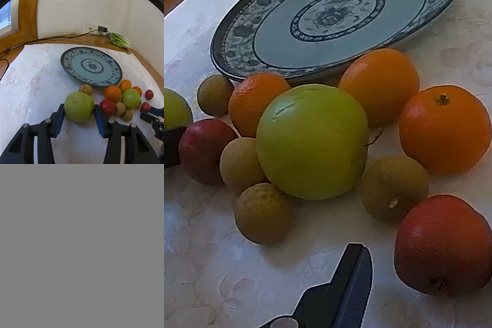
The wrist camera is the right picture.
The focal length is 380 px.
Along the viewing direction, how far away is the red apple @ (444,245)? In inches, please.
It's 4.2 in away.
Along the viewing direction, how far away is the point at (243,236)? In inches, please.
It's 6.6 in away.
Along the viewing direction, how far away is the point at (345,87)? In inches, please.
It's 6.6 in away.
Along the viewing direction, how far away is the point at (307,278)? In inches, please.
It's 5.7 in away.
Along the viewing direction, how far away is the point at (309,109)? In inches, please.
It's 5.5 in away.
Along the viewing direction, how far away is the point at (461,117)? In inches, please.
It's 5.2 in away.
